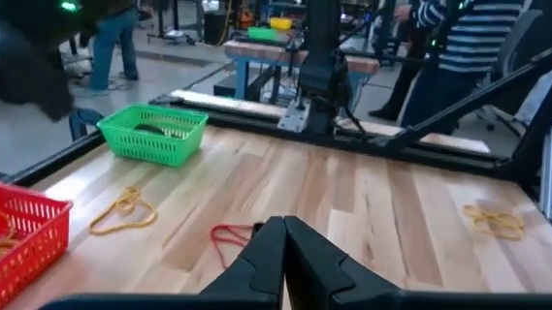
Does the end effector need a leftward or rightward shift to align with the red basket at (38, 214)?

left

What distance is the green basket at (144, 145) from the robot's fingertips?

43.9 centimetres

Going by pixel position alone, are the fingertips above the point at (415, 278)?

yes

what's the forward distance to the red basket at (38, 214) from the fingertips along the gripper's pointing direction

20.6 centimetres

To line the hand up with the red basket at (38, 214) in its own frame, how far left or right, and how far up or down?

left 24.8 centimetres, then down 9.8 centimetres

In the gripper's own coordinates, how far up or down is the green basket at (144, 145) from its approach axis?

down 6.8 centimetres

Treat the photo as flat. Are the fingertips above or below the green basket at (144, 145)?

below

